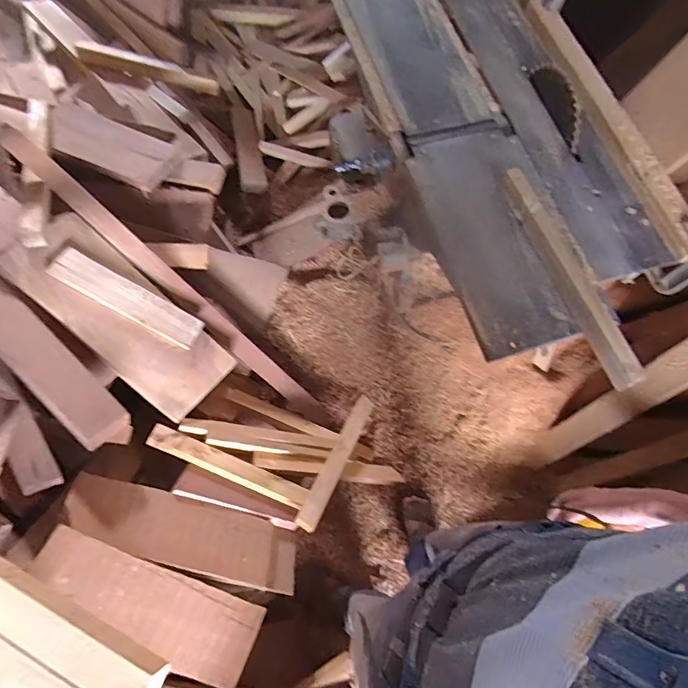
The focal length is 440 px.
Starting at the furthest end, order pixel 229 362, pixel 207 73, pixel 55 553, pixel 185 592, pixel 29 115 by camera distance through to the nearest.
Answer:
pixel 207 73 → pixel 29 115 → pixel 229 362 → pixel 185 592 → pixel 55 553

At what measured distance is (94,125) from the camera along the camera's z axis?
4.171 feet

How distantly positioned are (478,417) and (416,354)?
0.842 feet

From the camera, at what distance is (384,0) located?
1098 millimetres

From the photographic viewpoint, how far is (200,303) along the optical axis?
3.855ft

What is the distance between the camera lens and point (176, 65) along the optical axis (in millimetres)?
1662

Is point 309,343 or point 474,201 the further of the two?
point 309,343

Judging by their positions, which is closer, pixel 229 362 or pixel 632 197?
pixel 632 197

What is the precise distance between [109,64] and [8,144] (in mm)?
873

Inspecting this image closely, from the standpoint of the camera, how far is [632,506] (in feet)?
1.98

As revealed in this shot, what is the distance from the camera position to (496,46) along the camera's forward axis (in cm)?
109.1

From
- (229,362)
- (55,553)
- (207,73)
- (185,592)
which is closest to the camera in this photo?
(55,553)

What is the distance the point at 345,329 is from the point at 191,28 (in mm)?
1776

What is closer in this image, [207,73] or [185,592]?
[185,592]

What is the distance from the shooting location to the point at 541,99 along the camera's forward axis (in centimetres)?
101.2

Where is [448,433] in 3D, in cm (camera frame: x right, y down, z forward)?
(31.3, 27.0, 133.7)

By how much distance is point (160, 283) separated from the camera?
1133mm

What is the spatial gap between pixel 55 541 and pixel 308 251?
1.00m

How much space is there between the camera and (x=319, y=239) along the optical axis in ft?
4.65

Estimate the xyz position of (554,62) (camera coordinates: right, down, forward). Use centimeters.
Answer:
(48.4, -64.6, 102.1)

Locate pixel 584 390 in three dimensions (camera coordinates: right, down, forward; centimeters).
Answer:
(62.3, 12.0, 115.1)

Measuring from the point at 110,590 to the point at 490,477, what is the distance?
1.01 m

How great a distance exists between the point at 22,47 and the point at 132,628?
2.28 meters
